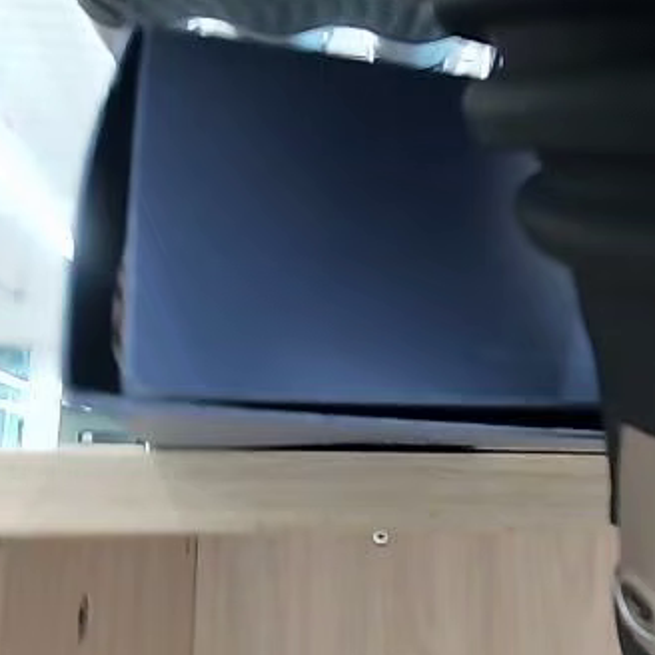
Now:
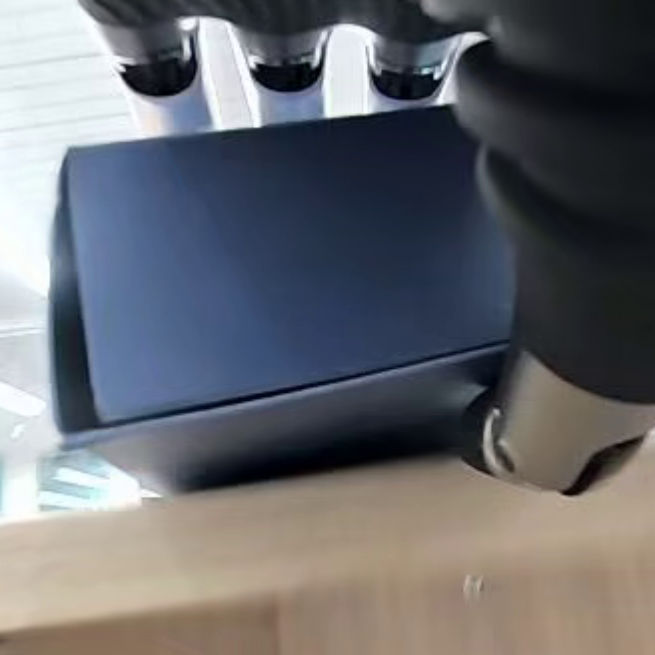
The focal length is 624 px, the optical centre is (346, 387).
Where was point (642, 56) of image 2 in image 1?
on the gripper
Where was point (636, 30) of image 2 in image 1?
on the gripper
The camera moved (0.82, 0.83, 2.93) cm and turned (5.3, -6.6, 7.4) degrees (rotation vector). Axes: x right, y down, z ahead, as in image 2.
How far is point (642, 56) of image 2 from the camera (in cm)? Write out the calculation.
Same point in image 1: it moves with the camera, so can't triangulate
Depth ≈ 4.8 cm
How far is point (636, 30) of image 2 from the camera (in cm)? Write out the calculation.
Same point in image 1: it moves with the camera, so can't triangulate
Depth ≈ 4.7 cm
